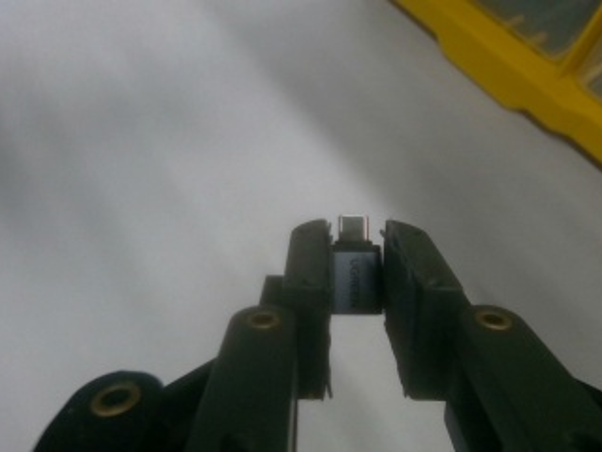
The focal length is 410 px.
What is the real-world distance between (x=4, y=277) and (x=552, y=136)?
0.256 metres

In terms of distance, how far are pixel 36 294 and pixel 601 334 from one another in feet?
0.737

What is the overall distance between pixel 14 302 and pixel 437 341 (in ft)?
0.557

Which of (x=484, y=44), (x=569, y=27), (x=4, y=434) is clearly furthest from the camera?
(x=484, y=44)

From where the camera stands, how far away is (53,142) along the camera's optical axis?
0.204 meters

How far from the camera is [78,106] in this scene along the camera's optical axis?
214 millimetres

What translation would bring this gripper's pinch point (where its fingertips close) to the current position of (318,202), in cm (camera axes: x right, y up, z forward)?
(-0.6, 1.7, 7.2)

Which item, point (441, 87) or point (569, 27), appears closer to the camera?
point (569, 27)

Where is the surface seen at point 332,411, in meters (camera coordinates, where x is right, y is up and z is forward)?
(0.011, -0.066, 0.145)

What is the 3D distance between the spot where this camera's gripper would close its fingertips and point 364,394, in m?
0.066

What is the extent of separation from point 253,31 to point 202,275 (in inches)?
5.84

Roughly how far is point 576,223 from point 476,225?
4.5 cm

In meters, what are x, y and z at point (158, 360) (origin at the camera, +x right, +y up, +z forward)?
(-0.053, -0.051, 0.156)

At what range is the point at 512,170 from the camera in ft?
0.616

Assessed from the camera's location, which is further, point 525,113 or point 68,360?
point 525,113

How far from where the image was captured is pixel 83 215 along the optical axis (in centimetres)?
18.5

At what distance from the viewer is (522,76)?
18.5 cm

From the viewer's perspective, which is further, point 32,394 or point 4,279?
point 4,279

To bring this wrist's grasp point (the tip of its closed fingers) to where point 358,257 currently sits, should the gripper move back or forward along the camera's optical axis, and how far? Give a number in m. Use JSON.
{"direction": "back", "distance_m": 0.021}

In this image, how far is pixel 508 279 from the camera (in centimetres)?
16.4

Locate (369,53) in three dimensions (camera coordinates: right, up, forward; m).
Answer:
(0.038, 0.095, 0.225)

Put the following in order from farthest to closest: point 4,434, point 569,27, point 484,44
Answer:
1. point 484,44
2. point 569,27
3. point 4,434

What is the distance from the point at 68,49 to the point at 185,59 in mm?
67

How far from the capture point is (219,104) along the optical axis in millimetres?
212

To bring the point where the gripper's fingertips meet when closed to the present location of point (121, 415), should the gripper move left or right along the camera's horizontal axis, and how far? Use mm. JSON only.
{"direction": "left", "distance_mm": 38}

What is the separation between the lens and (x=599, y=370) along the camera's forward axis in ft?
0.483

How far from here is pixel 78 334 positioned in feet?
0.530
